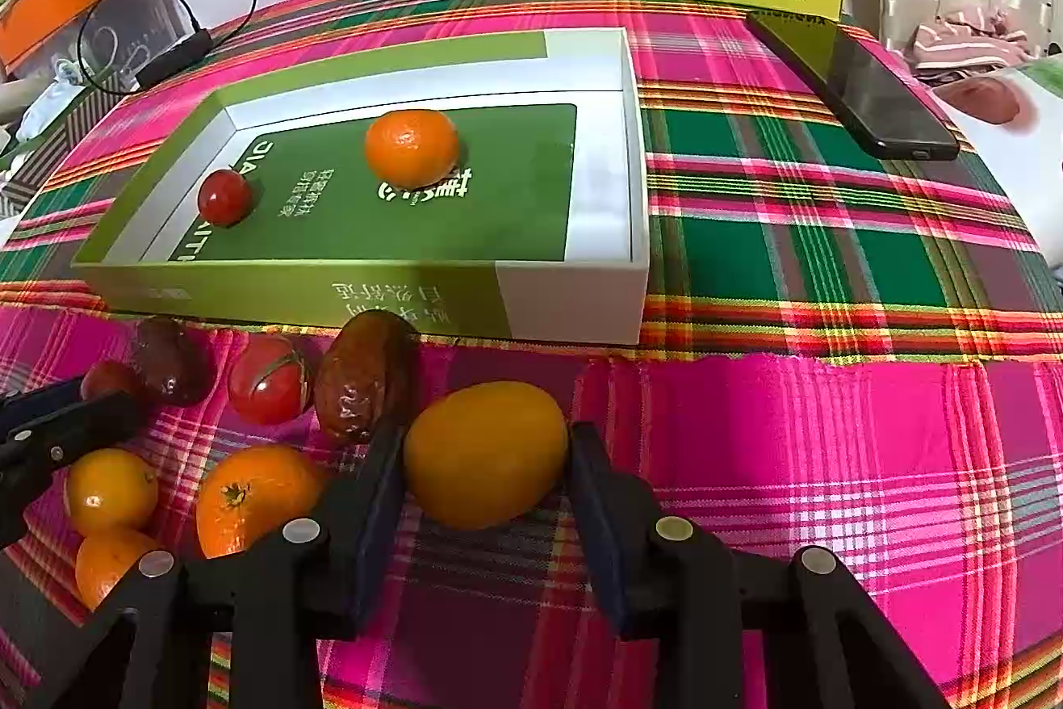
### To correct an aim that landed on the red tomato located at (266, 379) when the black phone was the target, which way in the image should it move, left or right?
right

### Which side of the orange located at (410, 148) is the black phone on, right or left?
right

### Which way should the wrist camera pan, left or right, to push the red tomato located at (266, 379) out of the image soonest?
right

